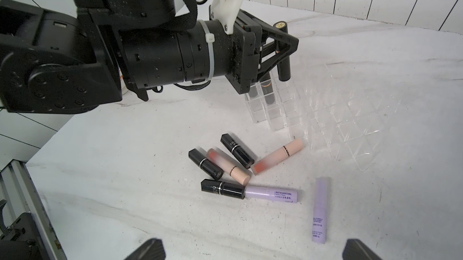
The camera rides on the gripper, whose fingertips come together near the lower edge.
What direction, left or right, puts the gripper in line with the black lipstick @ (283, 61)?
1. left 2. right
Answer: 2
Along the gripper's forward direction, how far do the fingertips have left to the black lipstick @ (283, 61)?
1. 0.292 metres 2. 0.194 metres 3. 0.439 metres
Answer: 2
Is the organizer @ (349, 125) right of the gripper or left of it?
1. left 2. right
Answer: 2
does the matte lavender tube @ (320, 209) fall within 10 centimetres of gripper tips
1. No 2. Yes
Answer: 1
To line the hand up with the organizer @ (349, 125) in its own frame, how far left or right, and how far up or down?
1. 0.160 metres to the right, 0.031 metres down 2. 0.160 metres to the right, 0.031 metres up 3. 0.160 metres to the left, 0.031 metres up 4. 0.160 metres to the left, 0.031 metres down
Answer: 1
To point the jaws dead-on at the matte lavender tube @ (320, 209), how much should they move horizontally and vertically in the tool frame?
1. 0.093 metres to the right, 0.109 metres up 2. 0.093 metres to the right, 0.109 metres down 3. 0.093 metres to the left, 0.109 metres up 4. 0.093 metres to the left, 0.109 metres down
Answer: 2
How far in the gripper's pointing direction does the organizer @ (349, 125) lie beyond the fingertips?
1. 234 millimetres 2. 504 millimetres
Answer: 1
